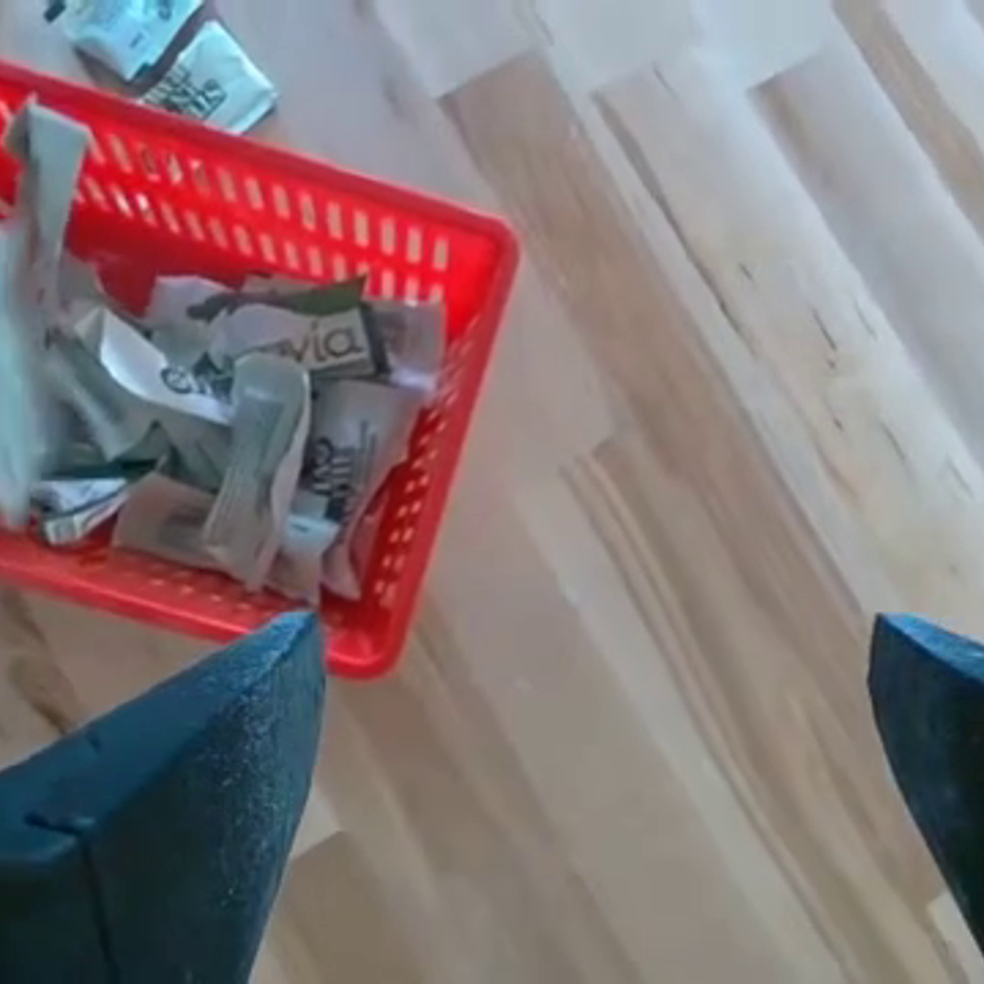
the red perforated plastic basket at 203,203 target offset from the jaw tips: left by 3.7 in; up by 1.8 in; forward by 5.6 in
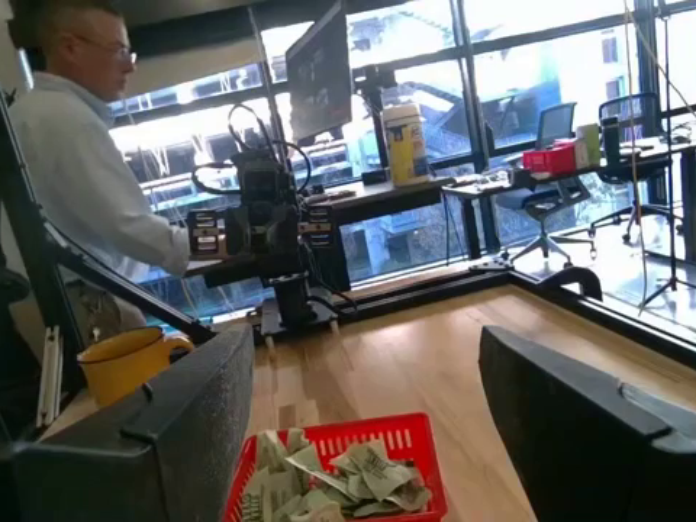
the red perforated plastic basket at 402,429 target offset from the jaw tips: right by 1.9 in; down by 7.8 in; forward by 8.1 in
